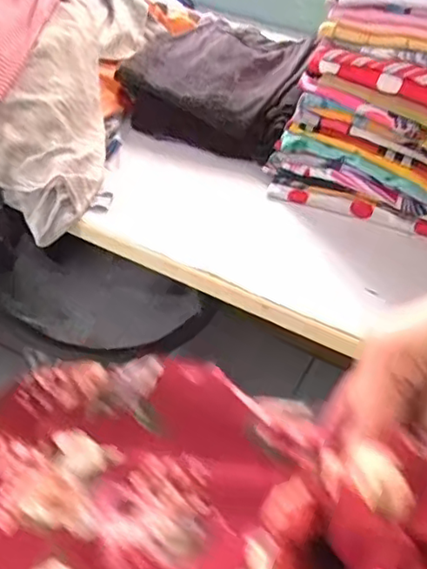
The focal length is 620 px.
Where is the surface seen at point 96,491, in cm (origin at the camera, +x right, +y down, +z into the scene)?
(-7.4, 13.0, 39.3)

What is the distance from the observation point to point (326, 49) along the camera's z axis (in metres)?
0.584

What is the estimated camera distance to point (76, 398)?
1.713 ft

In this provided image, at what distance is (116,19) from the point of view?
784 millimetres

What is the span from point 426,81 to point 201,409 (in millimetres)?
337

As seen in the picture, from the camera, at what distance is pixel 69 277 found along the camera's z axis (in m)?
1.092

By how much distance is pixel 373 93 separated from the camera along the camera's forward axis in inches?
22.25

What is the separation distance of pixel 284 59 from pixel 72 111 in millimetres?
286

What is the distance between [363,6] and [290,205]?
7.55 inches

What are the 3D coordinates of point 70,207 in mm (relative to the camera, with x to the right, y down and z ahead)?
(-132, -72, 568)

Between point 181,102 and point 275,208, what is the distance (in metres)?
0.164

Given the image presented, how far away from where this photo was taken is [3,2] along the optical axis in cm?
67.1

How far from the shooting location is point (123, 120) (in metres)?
0.715

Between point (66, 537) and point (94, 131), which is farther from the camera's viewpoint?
point (94, 131)

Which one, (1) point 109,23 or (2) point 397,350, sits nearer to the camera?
(2) point 397,350

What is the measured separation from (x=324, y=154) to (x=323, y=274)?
133mm

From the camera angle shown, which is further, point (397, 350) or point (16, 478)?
point (16, 478)

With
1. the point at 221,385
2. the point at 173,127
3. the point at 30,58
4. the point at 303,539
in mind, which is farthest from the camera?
the point at 173,127

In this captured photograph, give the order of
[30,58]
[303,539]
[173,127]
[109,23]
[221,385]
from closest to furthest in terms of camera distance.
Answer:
[303,539] < [221,385] < [30,58] < [173,127] < [109,23]

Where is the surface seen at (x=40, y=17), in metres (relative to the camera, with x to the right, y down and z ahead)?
(-0.195, -0.301, 0.681)

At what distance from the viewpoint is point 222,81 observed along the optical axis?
0.697m

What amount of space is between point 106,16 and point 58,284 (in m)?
0.489

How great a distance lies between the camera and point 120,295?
1105 mm
